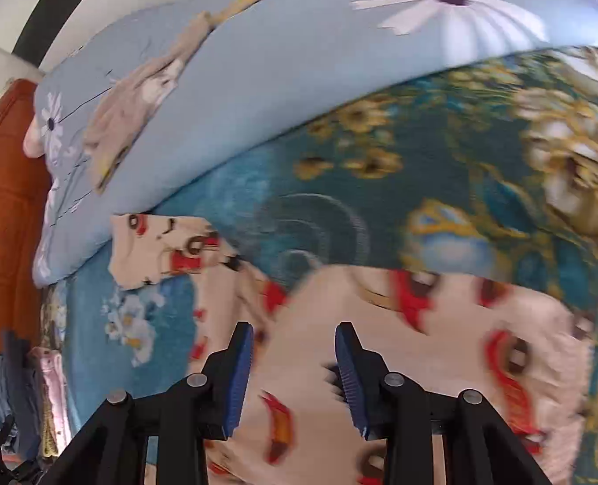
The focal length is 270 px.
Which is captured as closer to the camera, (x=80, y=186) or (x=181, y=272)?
(x=181, y=272)

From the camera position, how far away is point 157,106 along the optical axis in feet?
1.187

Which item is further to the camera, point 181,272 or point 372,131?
point 181,272

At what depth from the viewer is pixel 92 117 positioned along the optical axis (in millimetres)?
440

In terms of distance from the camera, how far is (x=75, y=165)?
51.2 cm

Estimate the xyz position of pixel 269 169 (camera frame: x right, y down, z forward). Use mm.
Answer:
(-28, -71, 254)

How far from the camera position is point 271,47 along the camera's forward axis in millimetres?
261

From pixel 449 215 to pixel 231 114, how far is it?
8.87 inches

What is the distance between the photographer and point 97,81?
0.538 m

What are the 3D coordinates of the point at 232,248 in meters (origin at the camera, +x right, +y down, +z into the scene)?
(-0.061, 0.005, 0.244)

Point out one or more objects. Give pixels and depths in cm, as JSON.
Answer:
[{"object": "teal floral blanket", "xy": [336, 204], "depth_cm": 21.2}, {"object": "pale blue daisy quilt", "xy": [274, 68], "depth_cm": 24.4}, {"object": "beige garment", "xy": [138, 99], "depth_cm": 37.5}]

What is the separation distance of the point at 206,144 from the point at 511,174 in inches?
11.40

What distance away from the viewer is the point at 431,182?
182mm

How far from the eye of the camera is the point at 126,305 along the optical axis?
313mm

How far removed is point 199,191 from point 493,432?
31.9cm

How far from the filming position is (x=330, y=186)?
0.719 ft

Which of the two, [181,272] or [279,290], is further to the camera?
[181,272]

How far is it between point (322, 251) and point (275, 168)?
98 mm
